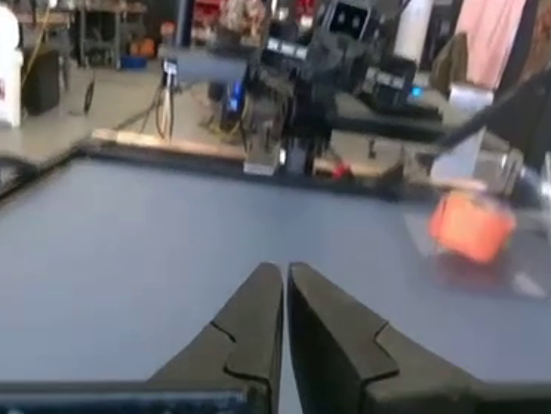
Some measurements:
Operator: which is nearer, the point at (52, 66) or the point at (360, 34)
Robot: That would be the point at (360, 34).
Operator: how far away is the point at (43, 2) from the point at (360, 34)
Robot: It's about 212.6 in.
Operator: farther from camera: the point at (154, 15) than the basket at (504, 224)?
Robot: yes
Operator: Is the point at (43, 2) less than 80 in out from the lens?
Robot: no
Operator: Is the distance from the camera to the point at (373, 2) smaller than the distance from the camera to the point at (289, 309)?
Robot: no
Operator: Tell me how far into the scene the point at (160, 306) sits, measured from the camera.
Robot: I'd estimate 17.1 in.
Operator: Estimate the true distance between the point at (289, 309) and the basket at (504, 224).
Robot: Somewhere around 18.6 in.
